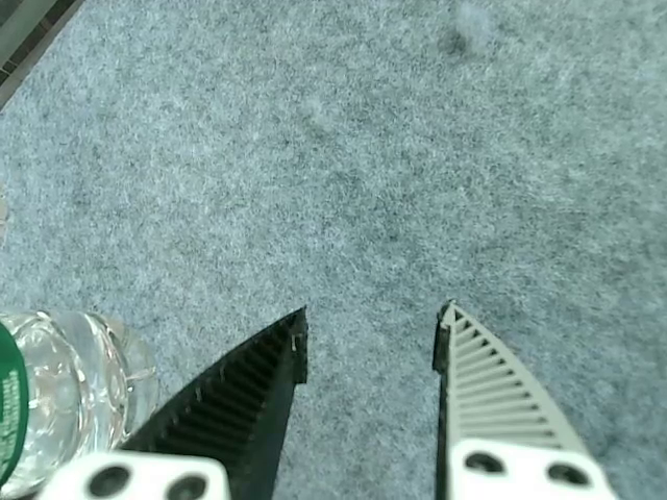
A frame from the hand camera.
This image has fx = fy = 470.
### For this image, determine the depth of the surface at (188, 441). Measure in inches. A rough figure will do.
3 inches.

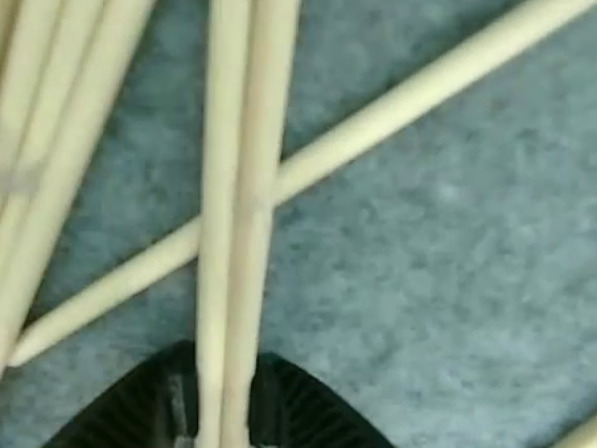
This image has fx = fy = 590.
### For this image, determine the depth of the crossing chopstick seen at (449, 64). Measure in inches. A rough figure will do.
4 inches.

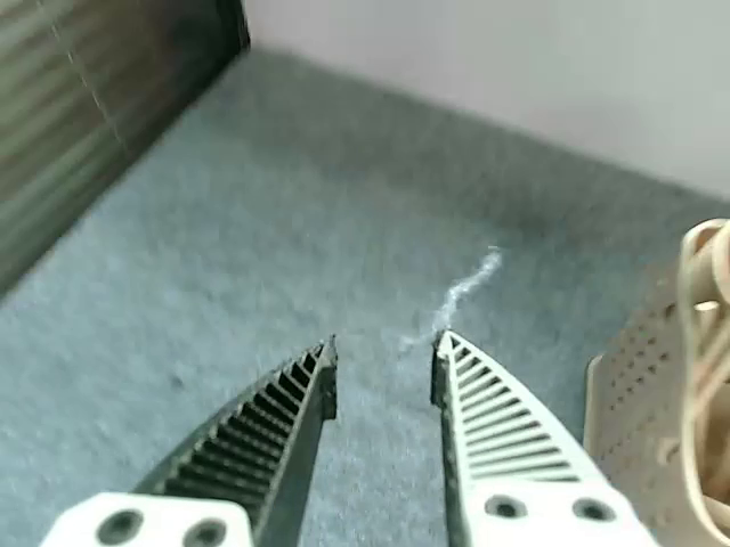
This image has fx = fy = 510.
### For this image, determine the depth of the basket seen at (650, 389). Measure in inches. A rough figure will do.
10 inches.

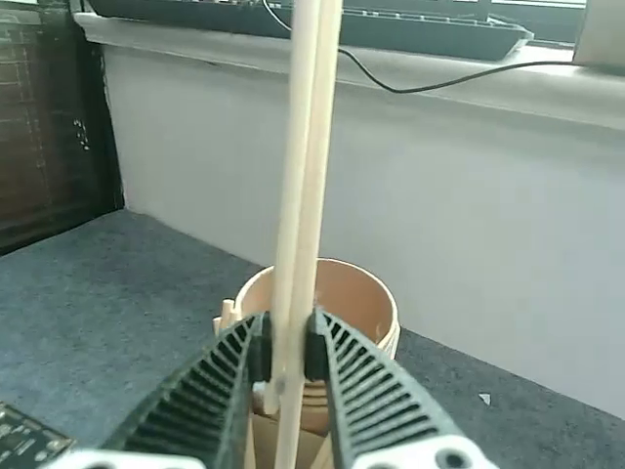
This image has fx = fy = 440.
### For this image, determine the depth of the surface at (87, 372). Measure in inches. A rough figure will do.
15 inches.

